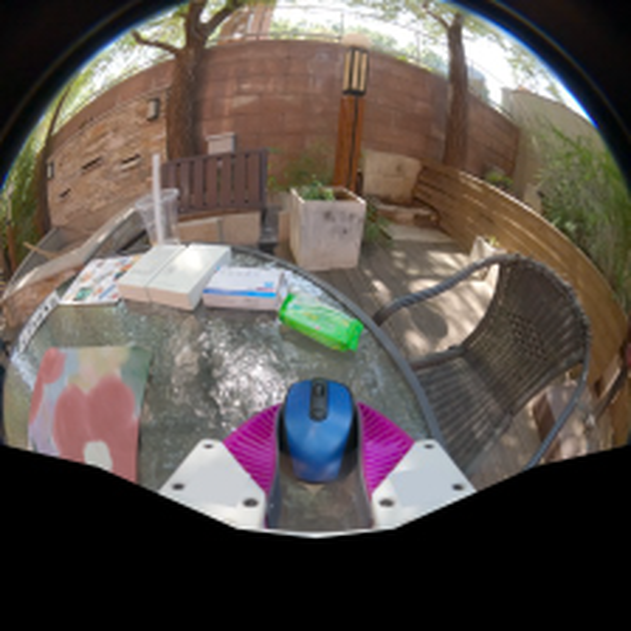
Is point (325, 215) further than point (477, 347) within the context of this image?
Yes

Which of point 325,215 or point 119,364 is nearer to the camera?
point 119,364

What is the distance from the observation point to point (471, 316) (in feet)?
4.93

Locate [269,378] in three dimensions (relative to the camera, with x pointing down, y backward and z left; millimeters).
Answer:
(60, -224, 44)

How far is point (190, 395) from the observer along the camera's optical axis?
0.20 metres

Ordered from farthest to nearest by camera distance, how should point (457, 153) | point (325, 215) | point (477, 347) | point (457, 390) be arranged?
point (457, 153) > point (325, 215) > point (477, 347) > point (457, 390)

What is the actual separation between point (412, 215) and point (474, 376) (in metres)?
2.53

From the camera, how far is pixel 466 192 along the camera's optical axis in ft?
6.92

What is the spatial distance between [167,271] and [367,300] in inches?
52.47

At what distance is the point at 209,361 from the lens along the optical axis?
0.23 m

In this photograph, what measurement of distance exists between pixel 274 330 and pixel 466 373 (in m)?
0.68

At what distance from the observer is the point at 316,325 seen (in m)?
0.26

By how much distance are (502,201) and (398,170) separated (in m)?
1.57

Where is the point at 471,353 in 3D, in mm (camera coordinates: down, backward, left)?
(128, -689, -514)

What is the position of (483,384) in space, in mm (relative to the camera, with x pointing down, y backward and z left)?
(222, -625, -531)

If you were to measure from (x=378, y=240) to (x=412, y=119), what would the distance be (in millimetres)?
2212

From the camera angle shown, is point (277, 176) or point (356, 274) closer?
point (356, 274)

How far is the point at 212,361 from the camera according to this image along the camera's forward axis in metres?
0.23

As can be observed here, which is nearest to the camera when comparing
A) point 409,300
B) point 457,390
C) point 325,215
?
point 409,300

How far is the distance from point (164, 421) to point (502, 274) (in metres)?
0.81

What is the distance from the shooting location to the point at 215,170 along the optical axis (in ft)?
2.69

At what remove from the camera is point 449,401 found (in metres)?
0.59

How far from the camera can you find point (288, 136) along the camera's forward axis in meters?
2.44
